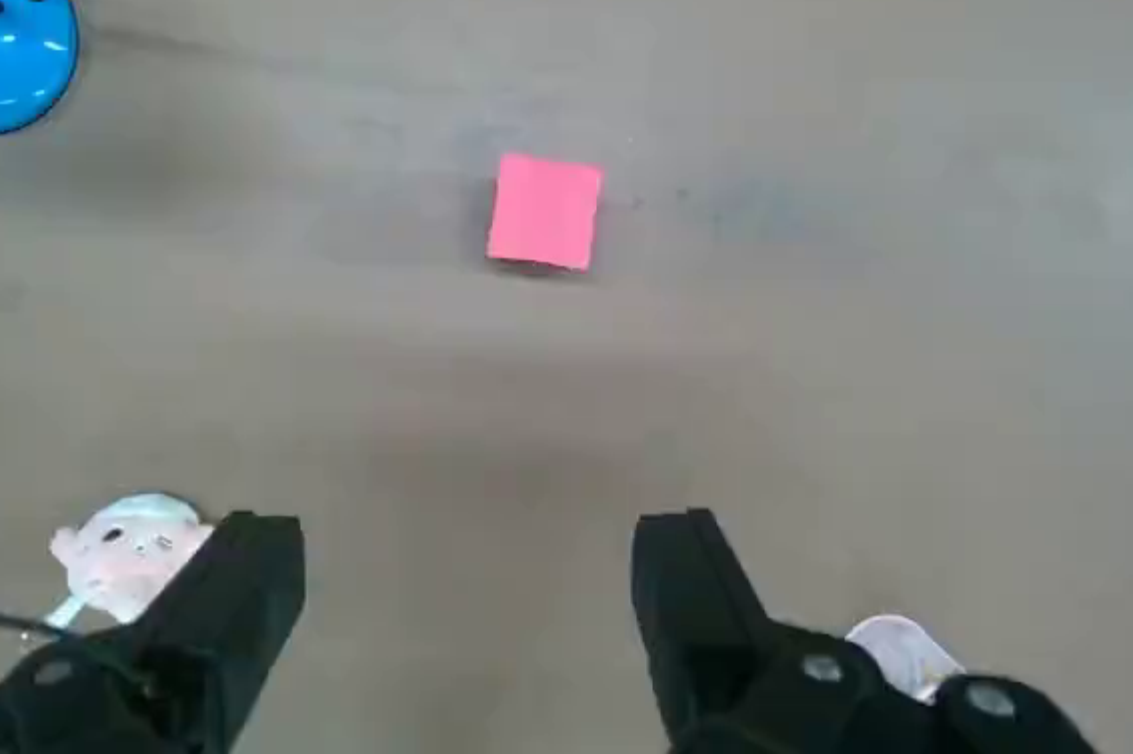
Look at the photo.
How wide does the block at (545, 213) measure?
about 6.1 centimetres

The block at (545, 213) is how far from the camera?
about 45.4 centimetres

